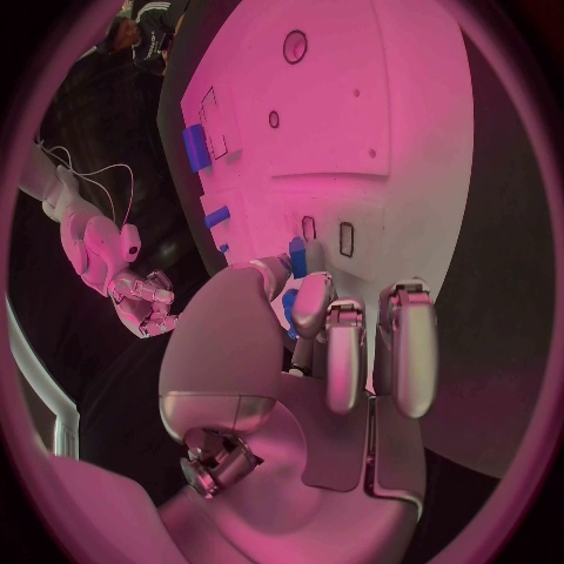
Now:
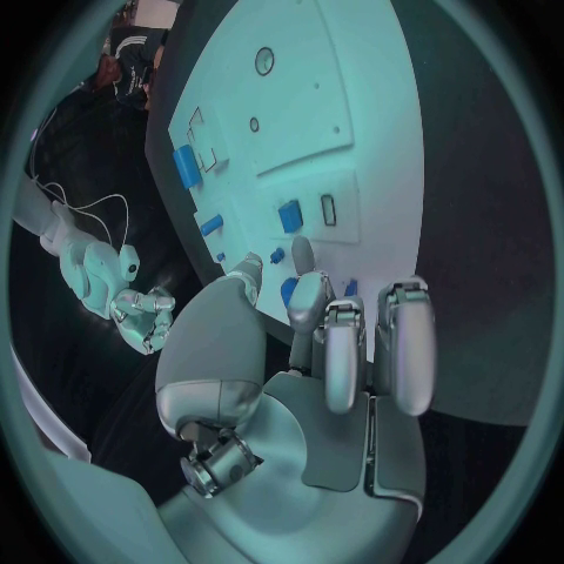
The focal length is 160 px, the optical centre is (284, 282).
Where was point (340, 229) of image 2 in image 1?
[355, 262]
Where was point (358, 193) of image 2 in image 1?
[383, 230]
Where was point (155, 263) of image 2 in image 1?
[159, 231]
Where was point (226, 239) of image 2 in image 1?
[231, 233]
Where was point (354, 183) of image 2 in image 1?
[380, 220]
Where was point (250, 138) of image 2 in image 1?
[268, 133]
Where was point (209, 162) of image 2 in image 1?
[219, 151]
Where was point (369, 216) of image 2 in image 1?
[390, 258]
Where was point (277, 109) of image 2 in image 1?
[304, 109]
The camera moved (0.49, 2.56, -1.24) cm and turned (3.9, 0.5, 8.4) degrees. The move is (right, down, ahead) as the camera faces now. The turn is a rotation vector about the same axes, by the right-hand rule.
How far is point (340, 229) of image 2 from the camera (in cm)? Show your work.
In image 1: (355, 262)
Lens distortion: too large to triangulate
Estimated depth ≈ 13.6 cm
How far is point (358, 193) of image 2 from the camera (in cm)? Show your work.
In image 1: (383, 230)
Lens distortion: too large to triangulate
Estimated depth ≈ 11.4 cm
